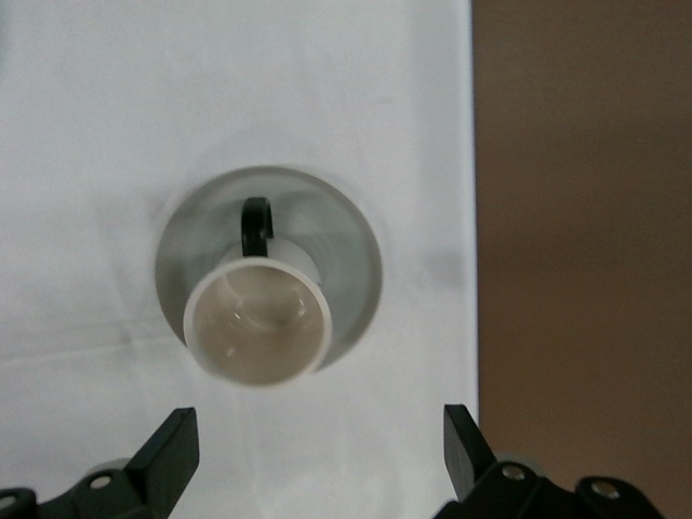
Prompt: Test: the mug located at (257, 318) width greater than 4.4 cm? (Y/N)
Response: Y

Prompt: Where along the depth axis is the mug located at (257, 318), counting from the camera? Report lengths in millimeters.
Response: ~348 mm

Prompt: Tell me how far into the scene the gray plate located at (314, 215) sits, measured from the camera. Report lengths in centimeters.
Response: ~33.3 cm

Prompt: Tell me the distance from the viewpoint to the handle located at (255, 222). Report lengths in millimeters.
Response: ~284 mm

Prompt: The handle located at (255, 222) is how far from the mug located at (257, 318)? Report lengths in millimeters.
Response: ~99 mm

